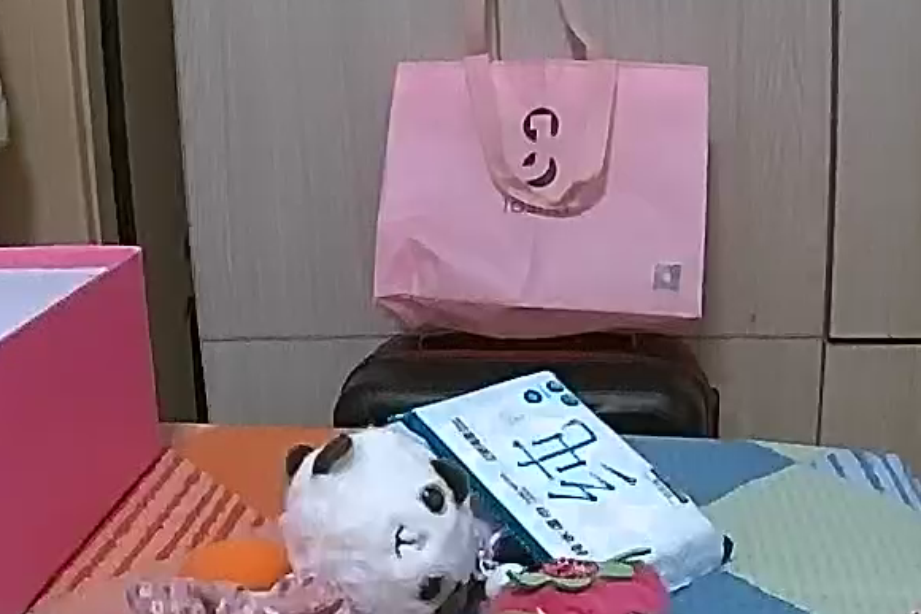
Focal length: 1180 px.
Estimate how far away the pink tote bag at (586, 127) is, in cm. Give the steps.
Actual size ~ 31.2 cm
Edges: (390, 118), (707, 134)
Size in the image = sqrt((707 - 390)**2 + (134 - 118)**2) = 317 px
Depth = focal length * actual size / size in the image = 1180 * 31.2 / 317 = 116.1 cm
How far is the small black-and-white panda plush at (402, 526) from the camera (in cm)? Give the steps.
Actual size ~ 7.0 cm
Edges: (281, 526), (477, 526)
Size in the image = 477 - 281 = 196 px
Depth = focal length * actual size / size in the image = 1180 * 7.0 / 196 = 42.1 cm
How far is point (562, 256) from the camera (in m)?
1.11
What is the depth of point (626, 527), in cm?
45.8
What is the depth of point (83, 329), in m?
0.49
